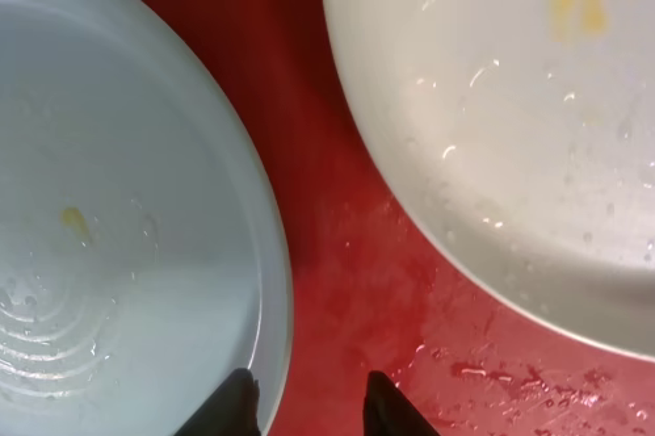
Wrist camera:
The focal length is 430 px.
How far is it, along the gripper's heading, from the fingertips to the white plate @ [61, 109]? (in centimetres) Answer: 5
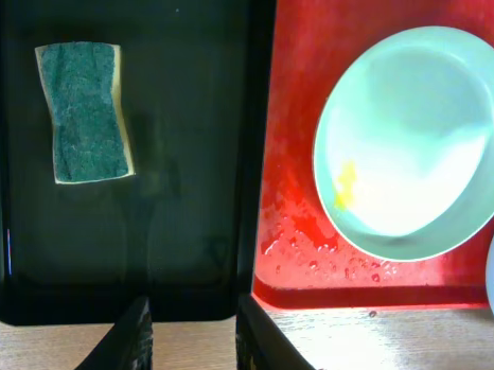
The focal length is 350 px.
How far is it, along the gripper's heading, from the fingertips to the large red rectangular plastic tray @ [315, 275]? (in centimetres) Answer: 17
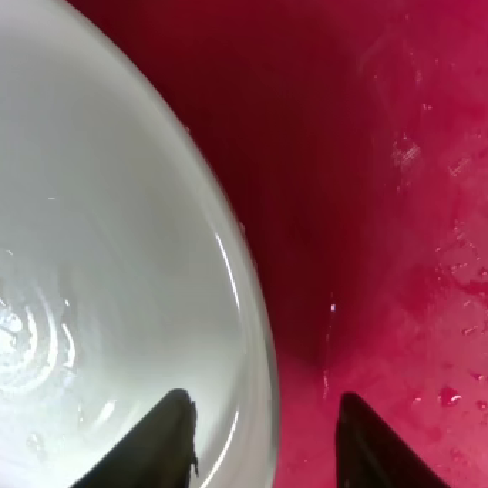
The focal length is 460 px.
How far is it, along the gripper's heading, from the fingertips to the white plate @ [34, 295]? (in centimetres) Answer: 4
